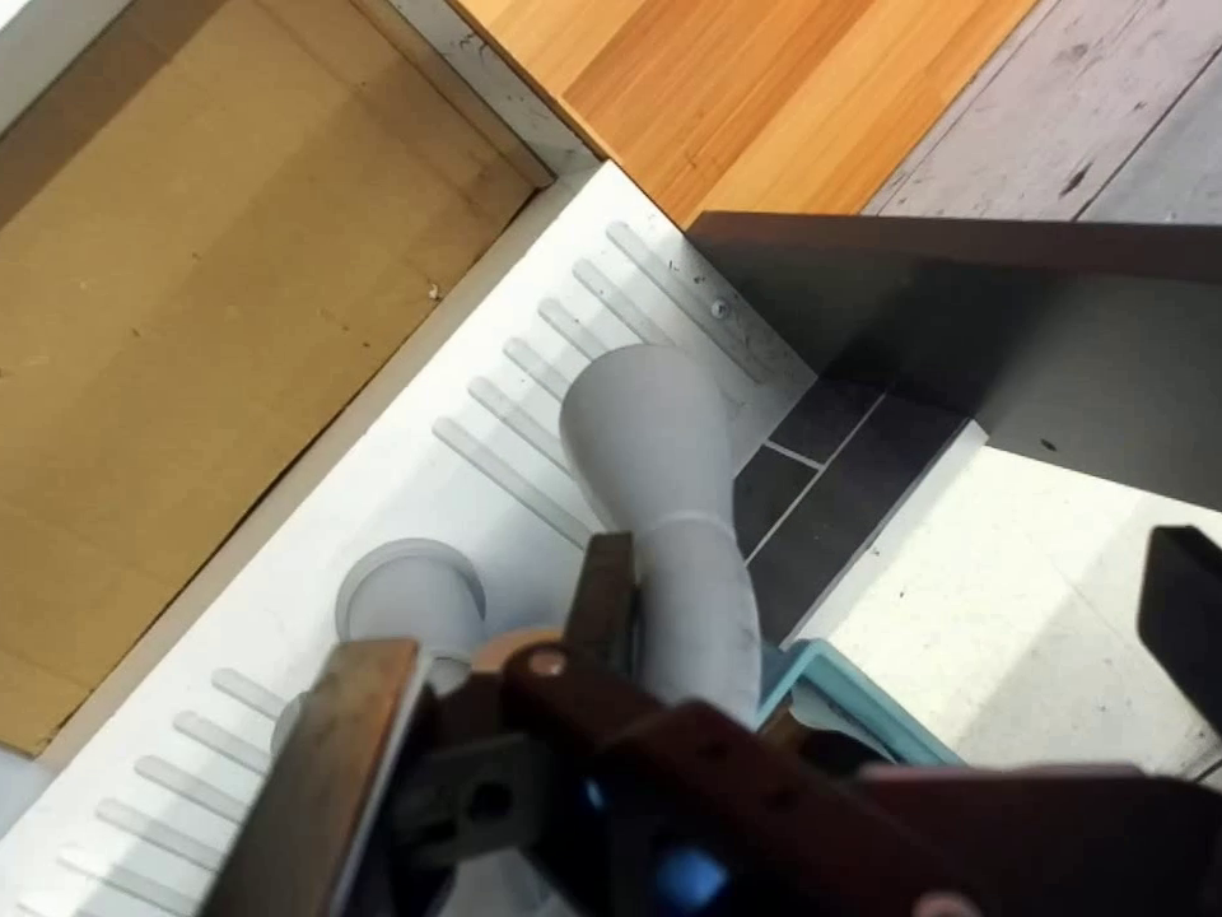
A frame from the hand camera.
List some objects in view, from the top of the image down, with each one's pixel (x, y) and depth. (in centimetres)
black panel: [772, 480]; 34.0 cm
black panel: [810, 549]; 29.5 cm

